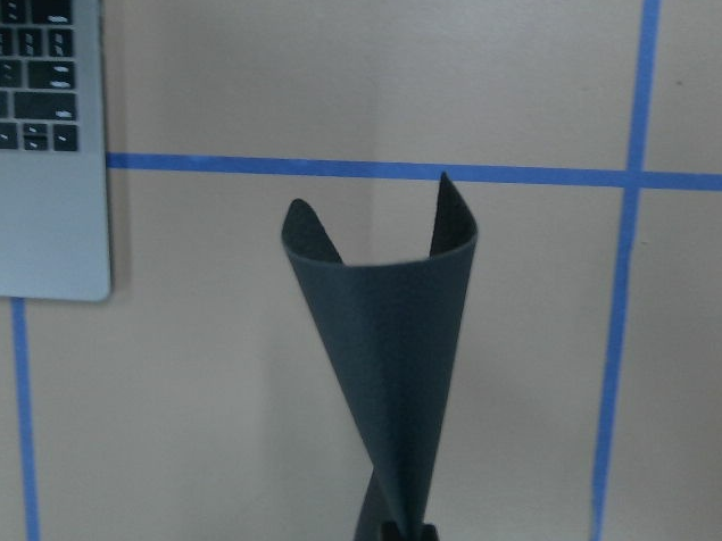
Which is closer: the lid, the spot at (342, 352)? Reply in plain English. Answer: I can't see the lid here.
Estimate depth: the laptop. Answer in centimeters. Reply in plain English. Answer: The depth is 33.0 cm.
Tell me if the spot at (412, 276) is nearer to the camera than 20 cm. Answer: Yes
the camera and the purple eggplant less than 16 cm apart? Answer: I don't see the purple eggplant anywhere in the frame.
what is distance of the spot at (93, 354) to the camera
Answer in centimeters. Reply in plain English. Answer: Depth: 35.3 cm.
